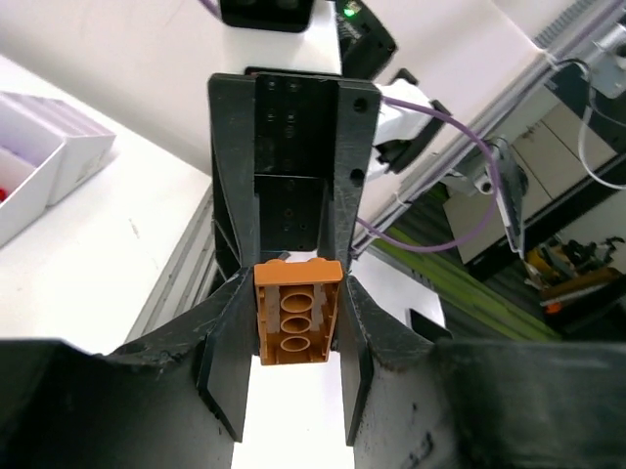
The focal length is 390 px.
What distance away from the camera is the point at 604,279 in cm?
382.0

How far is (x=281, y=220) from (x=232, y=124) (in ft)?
0.219

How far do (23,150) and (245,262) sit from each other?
46.5cm

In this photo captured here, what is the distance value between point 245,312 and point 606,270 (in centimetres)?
475.7

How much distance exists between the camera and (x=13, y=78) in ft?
2.154

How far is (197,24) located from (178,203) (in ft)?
1.028

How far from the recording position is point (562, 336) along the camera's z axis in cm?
396.4

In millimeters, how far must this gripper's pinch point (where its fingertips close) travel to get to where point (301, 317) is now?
16

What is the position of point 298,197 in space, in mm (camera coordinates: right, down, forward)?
(-8, -23, 217)

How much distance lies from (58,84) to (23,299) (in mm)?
495

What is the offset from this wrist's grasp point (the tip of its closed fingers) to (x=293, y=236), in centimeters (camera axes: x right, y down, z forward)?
(-0.5, -1.7, 8.2)

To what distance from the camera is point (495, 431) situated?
3.1cm

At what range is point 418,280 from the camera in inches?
41.35

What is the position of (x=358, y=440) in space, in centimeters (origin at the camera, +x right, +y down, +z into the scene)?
(1.0, 4.7, 8.8)

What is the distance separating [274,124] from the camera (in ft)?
0.635

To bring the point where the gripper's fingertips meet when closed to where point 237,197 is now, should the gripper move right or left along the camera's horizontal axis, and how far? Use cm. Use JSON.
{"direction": "left", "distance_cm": 2.9}

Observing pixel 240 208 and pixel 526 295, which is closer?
pixel 240 208

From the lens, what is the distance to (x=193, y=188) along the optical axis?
2.474 feet

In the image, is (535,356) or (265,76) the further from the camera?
(265,76)

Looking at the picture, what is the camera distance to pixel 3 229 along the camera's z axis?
1.476ft

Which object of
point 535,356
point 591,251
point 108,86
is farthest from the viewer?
point 591,251

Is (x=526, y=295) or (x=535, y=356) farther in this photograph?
(x=526, y=295)

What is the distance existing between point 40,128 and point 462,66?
650mm

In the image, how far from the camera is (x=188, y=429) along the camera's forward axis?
0.068 meters

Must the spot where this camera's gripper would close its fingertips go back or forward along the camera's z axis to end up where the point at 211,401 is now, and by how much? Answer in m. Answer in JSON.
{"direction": "back", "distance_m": 0.068}

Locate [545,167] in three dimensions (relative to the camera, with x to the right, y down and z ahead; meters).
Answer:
(2.022, -0.615, 3.314)

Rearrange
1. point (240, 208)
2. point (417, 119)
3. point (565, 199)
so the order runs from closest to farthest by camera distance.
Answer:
point (240, 208)
point (417, 119)
point (565, 199)
